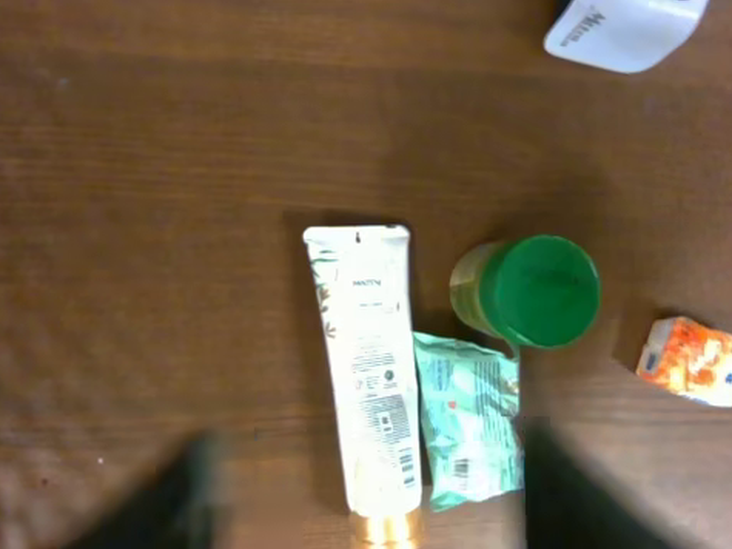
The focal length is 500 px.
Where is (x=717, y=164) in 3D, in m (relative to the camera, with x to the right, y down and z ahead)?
(0.286, -0.090, 0.411)

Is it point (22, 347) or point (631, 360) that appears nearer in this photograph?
point (22, 347)

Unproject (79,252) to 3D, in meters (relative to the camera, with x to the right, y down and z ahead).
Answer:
(-0.194, -0.015, 0.331)

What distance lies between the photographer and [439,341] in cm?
34.8

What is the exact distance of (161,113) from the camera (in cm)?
34.2

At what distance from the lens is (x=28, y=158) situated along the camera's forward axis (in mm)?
327

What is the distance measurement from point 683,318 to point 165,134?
1.305 ft

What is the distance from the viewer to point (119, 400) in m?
0.33

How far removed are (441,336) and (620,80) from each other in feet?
0.81

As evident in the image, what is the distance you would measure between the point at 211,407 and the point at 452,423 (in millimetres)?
165

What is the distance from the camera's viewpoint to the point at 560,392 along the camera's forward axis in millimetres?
384

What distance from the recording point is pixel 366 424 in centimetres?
31.9

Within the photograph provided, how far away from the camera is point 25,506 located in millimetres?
322

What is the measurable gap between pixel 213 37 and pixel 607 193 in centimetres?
31.8

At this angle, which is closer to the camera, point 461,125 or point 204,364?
point 204,364

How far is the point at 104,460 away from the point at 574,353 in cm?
34.7

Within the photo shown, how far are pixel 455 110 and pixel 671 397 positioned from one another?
0.927ft

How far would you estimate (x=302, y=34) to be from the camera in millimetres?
359

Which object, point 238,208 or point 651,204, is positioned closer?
point 238,208

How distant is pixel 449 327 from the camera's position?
372mm

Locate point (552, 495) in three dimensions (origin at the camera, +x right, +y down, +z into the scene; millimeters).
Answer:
(25, 29, 67)
